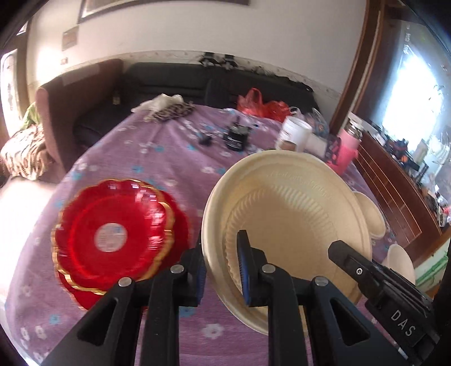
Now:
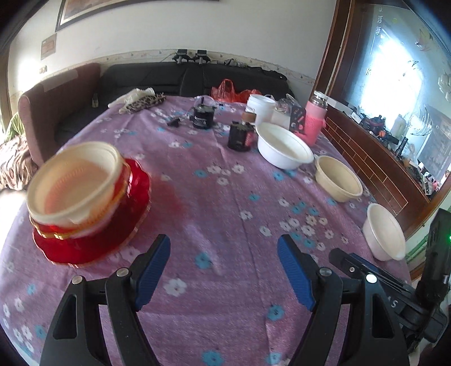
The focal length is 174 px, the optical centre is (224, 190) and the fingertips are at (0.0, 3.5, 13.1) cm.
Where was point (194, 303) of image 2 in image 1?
[229, 345]
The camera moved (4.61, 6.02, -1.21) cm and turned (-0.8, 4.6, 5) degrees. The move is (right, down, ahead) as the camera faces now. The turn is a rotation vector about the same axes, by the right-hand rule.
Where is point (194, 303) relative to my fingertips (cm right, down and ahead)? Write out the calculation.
Match in image 1: (229, 345)
Lens distortion: too large to triangulate
Estimated depth ≈ 16.7 cm
Right of the camera ≈ -3.4 cm
Down from the camera ≈ 13.0 cm
From the fingertips = (right, down, depth) - fingertips = (-3.4, 13.0, 16.7) - (0.0, 3.5, 13.1) = (-3.4, 9.5, 3.6) cm
Is that point where the fingertips would close? no
